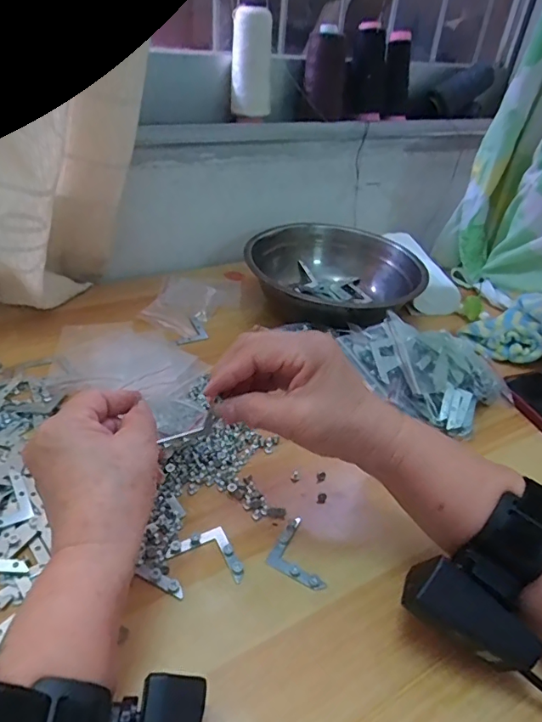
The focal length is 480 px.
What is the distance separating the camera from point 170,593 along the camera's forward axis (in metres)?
0.30

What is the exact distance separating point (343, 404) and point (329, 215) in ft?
1.72

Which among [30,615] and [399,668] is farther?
[399,668]

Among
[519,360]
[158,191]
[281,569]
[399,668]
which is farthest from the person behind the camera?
[158,191]

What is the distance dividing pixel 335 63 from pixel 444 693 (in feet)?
2.34

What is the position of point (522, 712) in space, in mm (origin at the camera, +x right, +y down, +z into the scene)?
(141, 197, 272)

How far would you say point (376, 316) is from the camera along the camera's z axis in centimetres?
50.4

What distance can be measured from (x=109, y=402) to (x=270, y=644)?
0.17 metres

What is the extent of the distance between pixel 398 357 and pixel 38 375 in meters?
0.34

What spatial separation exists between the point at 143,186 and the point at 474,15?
91.7 cm

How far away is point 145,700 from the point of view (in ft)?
0.72

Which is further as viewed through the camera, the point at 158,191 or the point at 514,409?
the point at 158,191

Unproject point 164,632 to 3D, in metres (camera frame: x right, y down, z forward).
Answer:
(-0.063, 0.161, 0.288)

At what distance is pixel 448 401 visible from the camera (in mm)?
450

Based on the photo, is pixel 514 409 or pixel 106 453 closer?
pixel 106 453

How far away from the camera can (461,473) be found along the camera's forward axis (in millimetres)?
283

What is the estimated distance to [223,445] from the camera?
1.328 ft

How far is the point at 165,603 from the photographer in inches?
11.83

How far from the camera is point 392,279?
0.62 meters

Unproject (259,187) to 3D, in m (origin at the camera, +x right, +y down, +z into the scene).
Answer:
(-0.016, -0.245, 0.682)

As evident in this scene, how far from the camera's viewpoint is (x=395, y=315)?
1.610 feet

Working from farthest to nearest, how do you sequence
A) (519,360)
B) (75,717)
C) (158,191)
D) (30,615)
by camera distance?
(158,191) > (519,360) > (30,615) > (75,717)

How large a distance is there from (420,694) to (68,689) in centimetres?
19.3
